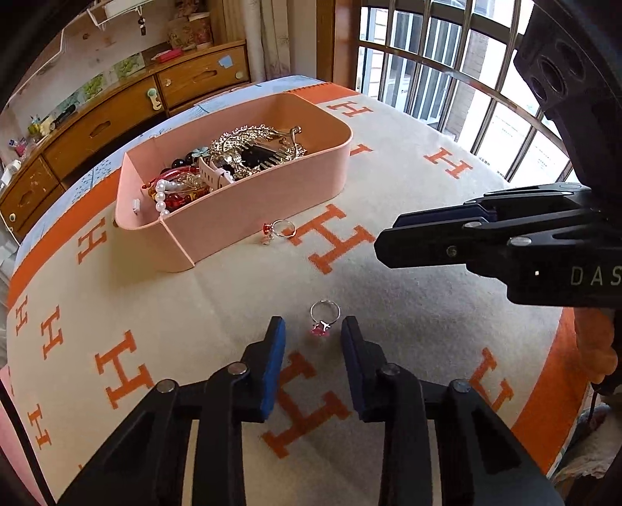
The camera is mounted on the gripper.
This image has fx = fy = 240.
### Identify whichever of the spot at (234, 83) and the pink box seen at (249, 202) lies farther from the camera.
Between the spot at (234, 83) and the pink box seen at (249, 202), the one lying at greater depth is the spot at (234, 83).

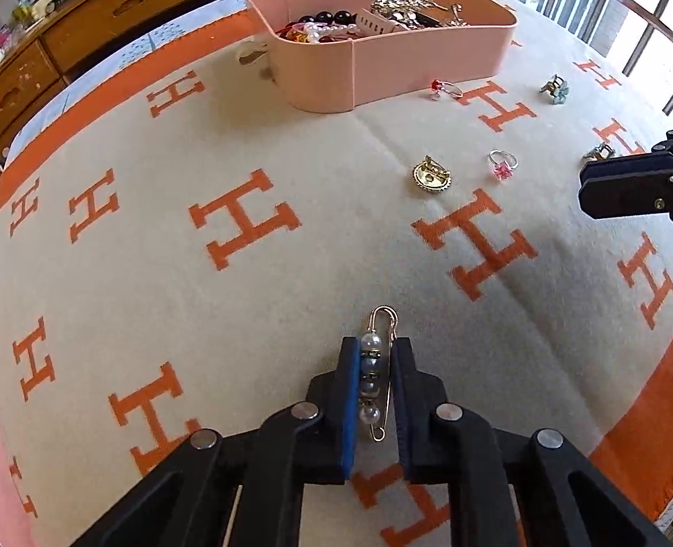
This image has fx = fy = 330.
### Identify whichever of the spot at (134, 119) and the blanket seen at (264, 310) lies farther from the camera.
Between the spot at (134, 119) and the blanket seen at (264, 310), the one lying at greater depth is the spot at (134, 119).

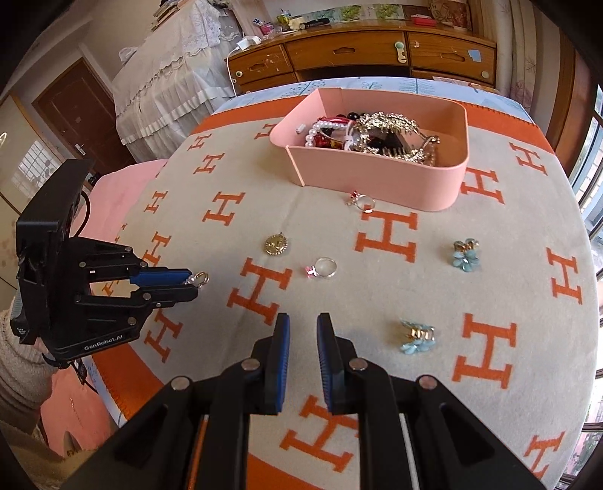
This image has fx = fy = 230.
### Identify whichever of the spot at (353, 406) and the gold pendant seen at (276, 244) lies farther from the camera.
Between the spot at (353, 406) and the gold pendant seen at (276, 244), the one lying at greater depth is the gold pendant seen at (276, 244).

